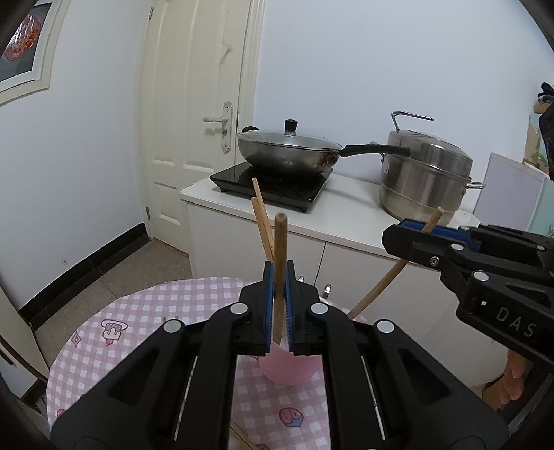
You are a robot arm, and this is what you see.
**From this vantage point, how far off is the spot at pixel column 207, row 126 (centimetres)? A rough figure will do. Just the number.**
99

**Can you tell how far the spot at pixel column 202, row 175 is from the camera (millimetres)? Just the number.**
1123

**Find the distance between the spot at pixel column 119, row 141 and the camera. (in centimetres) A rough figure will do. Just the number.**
113

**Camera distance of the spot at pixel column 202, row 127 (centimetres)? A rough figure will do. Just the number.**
100

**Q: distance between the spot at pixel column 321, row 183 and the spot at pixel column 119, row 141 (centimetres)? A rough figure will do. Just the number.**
140

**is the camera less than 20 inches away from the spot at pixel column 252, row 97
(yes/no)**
No

